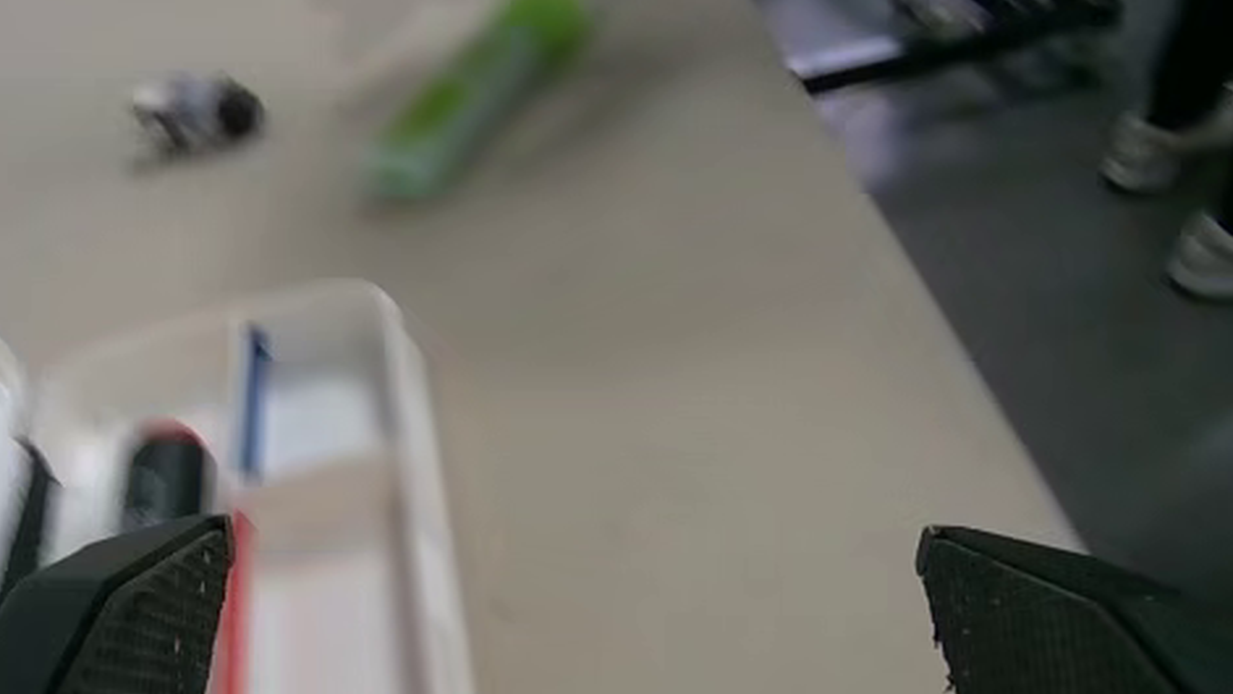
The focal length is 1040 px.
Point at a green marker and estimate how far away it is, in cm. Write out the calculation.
Location: (537, 30)
Opposite edges: (448, 63), (502, 117)
Apparent size = sqrt((502 - 448)^2 + (117 - 63)^2) = 76 px
True size: about 2.3 cm
Distance = focal length * true size / apparent size = 1040 * 2.3 / 76 = 31.5 cm
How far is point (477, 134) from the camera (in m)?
0.291
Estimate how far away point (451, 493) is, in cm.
20.2
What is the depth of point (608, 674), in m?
0.168
